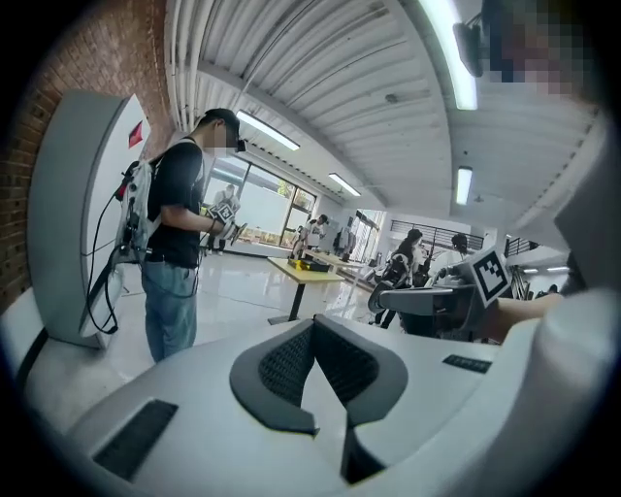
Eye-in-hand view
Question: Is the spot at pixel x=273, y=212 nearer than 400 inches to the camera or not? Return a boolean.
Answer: true

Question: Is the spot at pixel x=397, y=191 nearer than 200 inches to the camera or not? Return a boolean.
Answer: true

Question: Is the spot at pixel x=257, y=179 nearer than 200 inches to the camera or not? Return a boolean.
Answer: true

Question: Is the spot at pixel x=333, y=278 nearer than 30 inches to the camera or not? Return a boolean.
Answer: false

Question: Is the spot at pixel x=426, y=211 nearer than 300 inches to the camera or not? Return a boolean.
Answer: true

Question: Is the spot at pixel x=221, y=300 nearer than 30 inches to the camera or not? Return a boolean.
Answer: false

